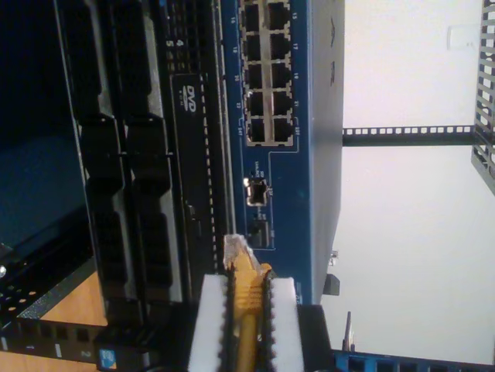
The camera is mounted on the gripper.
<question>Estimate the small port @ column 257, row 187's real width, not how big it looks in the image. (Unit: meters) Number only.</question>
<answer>0.012</answer>
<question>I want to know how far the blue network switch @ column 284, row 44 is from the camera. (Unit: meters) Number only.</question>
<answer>0.236</answer>
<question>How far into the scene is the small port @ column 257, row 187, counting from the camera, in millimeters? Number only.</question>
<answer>261</answer>
